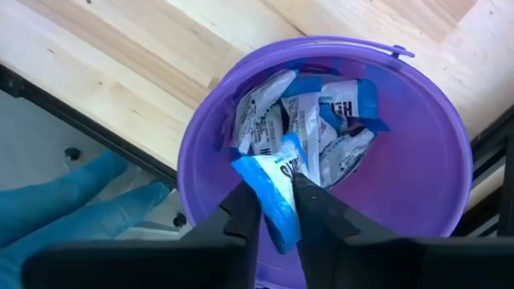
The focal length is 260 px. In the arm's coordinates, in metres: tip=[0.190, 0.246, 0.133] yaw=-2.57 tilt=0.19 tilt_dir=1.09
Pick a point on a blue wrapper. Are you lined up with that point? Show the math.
Blue wrapper: pixel (267, 172)
Going straight down, the gripper lands at: (280, 189)
Offset right in the picture ~ -0.004 m
Offset up in the picture ~ 0.017 m
Picture right, in the arm's axes = (cos(yaw), sin(yaw)) = (cos(-2.57), sin(-2.57)) = (-0.841, -0.541)
Picture up, in the arm's axes = (-sin(yaw), cos(yaw)) = (0.541, -0.841)
Move = offset right * picture right + offset up * picture up = -0.004 * (-0.841, -0.541) + 0.017 * (0.541, -0.841) = (0.013, -0.012) m
Goal = tip + move = (0.190, 0.246) + (0.013, -0.012) = (0.203, 0.234) m
Length of the move = sqrt(0.013**2 + (-0.012)**2) = 0.018 m
Lined up (within 0.02 m)? 0.018 < 0.02, so yes
